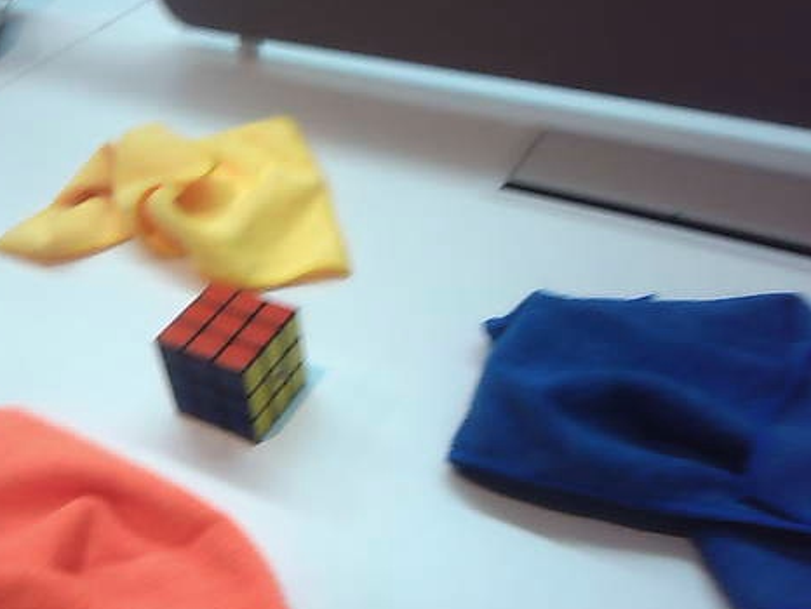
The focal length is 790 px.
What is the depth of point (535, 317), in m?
0.433
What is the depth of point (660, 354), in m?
0.429
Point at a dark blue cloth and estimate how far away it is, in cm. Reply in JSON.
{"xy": [684, 418], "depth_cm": 37.5}
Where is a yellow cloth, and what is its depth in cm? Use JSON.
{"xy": [235, 200], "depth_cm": 56.4}
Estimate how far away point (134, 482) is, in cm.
39.8
